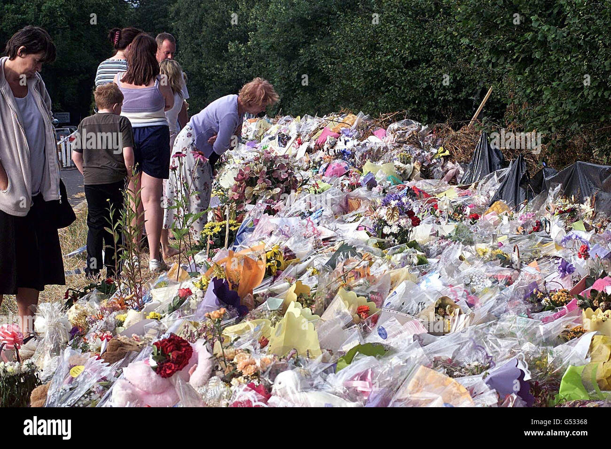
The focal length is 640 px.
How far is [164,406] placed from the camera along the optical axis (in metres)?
2.06

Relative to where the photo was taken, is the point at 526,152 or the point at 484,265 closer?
the point at 484,265

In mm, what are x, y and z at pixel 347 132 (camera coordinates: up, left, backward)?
(1169, -529, -8148)

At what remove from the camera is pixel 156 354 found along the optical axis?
2113mm

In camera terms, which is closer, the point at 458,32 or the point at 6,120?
the point at 6,120

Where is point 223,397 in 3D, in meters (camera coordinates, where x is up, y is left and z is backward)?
(-0.56, 0.27, -2.07)

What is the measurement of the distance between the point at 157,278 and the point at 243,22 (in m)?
24.3

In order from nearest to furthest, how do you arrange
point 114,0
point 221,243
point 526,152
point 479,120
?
1. point 221,243
2. point 526,152
3. point 479,120
4. point 114,0

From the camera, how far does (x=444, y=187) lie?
6043mm

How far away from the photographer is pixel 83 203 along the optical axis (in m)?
10.0

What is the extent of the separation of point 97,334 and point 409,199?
255 centimetres

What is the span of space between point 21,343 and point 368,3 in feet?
51.4

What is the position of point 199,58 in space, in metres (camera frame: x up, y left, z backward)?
(7.75, 4.94, -29.86)

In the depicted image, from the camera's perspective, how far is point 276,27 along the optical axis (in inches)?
762

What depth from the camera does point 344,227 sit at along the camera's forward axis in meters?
4.24

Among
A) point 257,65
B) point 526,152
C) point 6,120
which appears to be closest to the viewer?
point 6,120

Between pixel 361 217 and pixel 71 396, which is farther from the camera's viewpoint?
pixel 361 217

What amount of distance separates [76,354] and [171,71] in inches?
132

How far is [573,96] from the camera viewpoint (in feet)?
17.8

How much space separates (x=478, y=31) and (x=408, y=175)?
1.55 meters

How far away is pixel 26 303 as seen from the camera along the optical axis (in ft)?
10.9

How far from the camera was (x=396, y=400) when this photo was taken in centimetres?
202

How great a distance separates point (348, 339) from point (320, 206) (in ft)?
7.64
